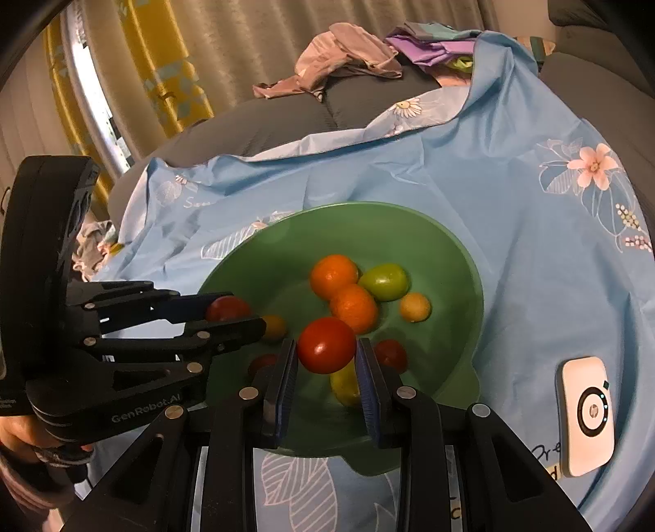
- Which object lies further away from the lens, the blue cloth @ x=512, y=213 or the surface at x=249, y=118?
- The surface at x=249, y=118
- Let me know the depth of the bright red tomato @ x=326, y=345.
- 11.1cm
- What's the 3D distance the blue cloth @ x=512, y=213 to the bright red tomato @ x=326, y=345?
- 31.5cm
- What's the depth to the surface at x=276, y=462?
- 14.8cm
